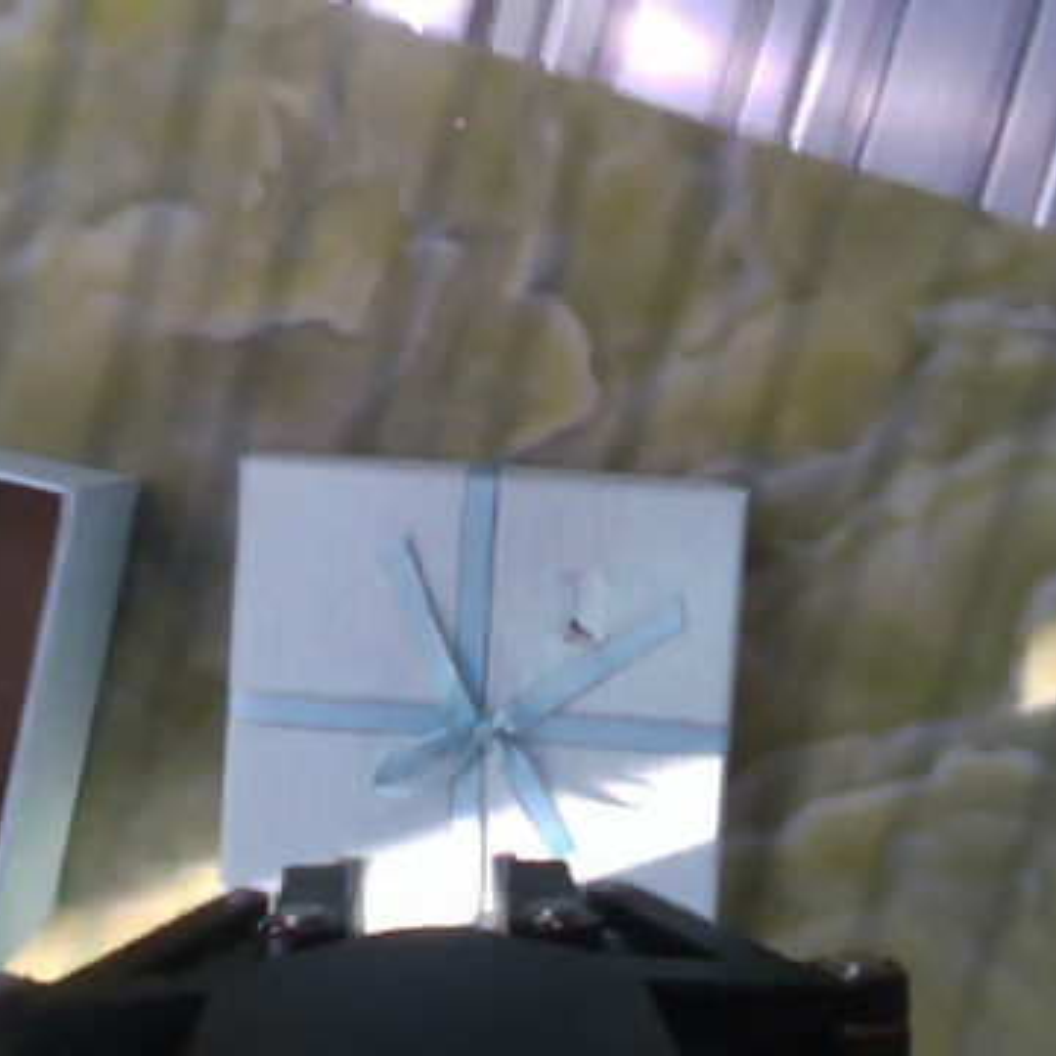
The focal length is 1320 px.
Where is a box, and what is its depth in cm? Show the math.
Position in the image: (488, 614)
Edge pixels: (229, 687), (727, 712)
Size in pixels = √((727 − 229)² + (712 − 687)²) = 499 px
Real size ≈ 14.0 cm
Depth = focal length × real size ÷ size in pixels = 1320 × 14.0 ÷ 499 = 37.0 cm
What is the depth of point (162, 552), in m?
0.403
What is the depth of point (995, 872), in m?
0.412
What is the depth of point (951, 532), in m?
0.402
